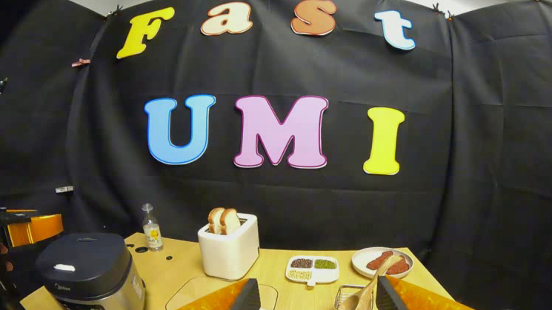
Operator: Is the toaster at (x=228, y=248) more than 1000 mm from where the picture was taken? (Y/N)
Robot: N.
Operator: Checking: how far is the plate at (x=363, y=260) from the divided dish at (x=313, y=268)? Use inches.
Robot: 7 in.
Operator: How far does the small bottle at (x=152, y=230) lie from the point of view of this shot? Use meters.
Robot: 0.74 m.
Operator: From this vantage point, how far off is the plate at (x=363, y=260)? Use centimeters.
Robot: 67 cm.
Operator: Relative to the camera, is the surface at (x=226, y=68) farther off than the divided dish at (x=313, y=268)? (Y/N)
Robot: Y.
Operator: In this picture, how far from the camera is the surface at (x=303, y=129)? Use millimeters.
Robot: 913 mm.
